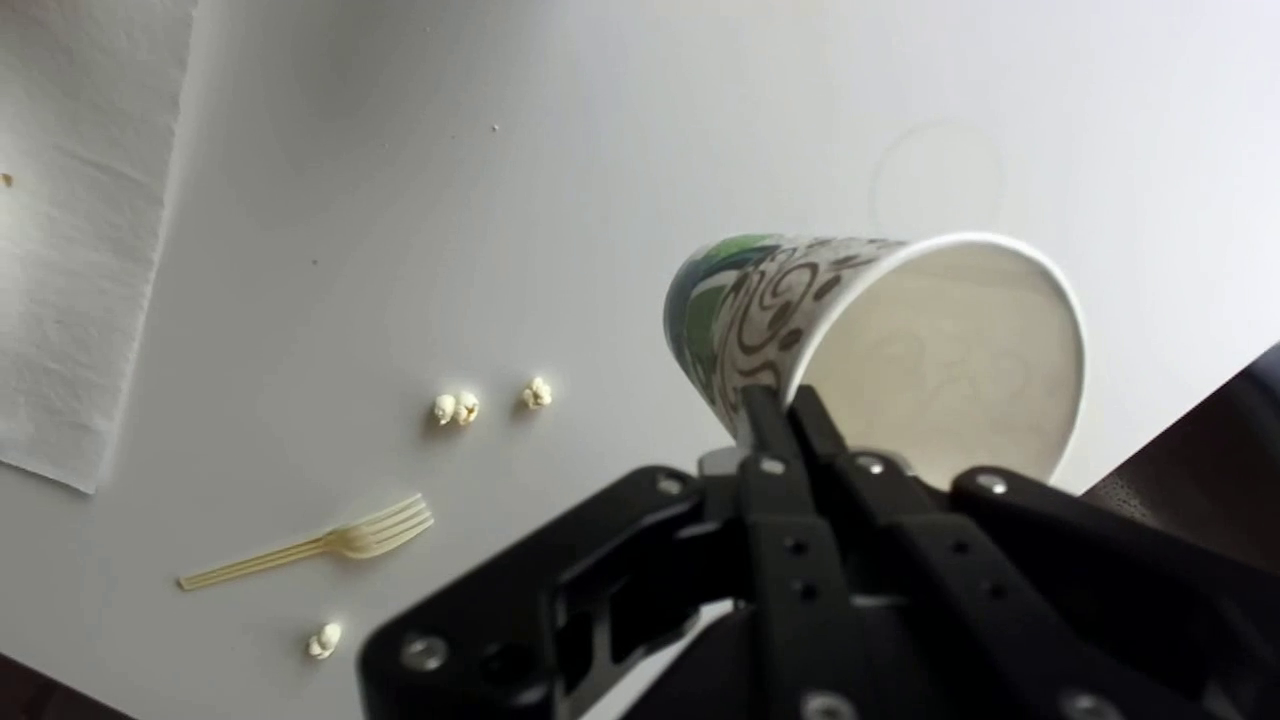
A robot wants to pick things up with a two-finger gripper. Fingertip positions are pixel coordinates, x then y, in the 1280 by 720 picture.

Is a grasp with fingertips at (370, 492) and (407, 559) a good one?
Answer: Yes

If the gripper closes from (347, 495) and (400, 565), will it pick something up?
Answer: Yes

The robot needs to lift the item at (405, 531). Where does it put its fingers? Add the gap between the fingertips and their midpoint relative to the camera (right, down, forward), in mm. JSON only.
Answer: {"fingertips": [[362, 502], [389, 558]], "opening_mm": 41, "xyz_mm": [-155, 97, 422]}

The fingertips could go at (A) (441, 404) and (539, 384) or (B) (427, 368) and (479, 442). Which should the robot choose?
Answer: B

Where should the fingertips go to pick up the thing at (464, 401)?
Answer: [[457, 375], [460, 433]]

